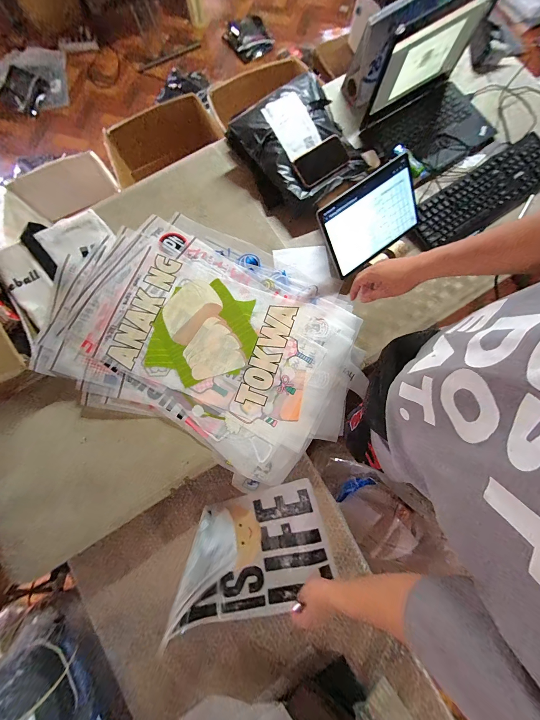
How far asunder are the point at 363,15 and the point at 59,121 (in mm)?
1867

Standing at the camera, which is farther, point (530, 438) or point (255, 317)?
point (255, 317)

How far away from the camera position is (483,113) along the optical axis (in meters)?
0.805

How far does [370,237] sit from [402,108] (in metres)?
0.403

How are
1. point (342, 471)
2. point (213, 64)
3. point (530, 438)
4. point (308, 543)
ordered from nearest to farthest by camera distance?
point (530, 438) < point (308, 543) < point (342, 471) < point (213, 64)

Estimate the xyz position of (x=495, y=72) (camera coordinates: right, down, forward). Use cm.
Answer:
(67.3, -85.8, 83.5)

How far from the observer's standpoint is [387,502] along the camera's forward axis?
3.381 feet

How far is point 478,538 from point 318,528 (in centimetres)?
38.6

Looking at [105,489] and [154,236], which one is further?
[154,236]

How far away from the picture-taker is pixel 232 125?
696mm

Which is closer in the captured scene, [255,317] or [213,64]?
[255,317]

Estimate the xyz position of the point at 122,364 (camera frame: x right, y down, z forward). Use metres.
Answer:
(-0.342, 0.010, 0.646)

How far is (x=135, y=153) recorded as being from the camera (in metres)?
1.346

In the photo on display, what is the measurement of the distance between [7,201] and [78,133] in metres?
0.850

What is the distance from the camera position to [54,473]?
0.629 meters

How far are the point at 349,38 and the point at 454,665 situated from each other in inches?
71.08

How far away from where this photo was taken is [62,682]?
0.667 meters

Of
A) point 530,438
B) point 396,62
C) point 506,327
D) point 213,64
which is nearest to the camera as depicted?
point 530,438

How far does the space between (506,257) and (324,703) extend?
3.070 feet

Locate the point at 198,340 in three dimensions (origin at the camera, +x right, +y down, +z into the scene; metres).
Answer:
(-0.172, -0.048, 0.672)

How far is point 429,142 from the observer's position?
2.587 ft

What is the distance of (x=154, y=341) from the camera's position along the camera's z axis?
664 mm

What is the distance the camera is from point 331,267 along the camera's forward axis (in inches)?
27.45
